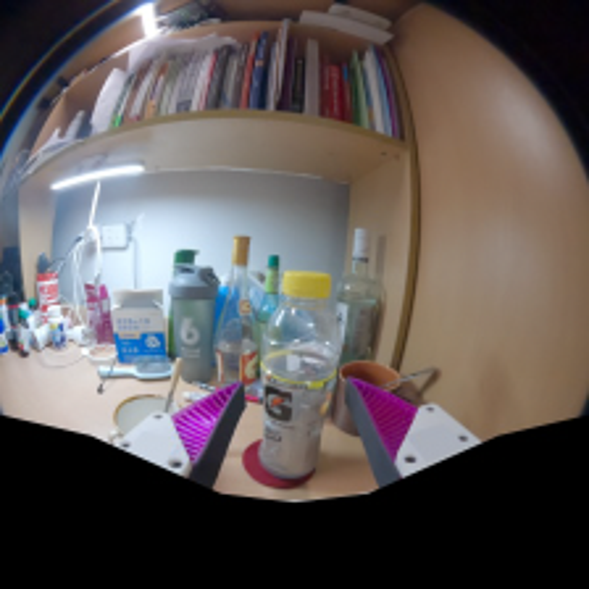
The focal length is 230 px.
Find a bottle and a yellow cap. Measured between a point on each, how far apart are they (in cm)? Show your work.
Bottle: at (301, 345), depth ≈ 16.1 cm
Yellow cap: at (306, 285), depth ≈ 16.6 cm
Gap across the image ≈ 4.3 cm
Depth gap = 16.6 - 16.1 = 0.5 cm
Distance = √(gap across the image² + depth gap²) = √(4.3² + 0.5²) = 4.3 cm
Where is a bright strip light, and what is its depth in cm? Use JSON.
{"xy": [122, 169], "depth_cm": 30.6}
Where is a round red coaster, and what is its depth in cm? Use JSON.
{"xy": [251, 458], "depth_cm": 22.7}
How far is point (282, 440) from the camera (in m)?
0.180
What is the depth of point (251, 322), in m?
0.408
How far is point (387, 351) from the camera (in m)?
0.389
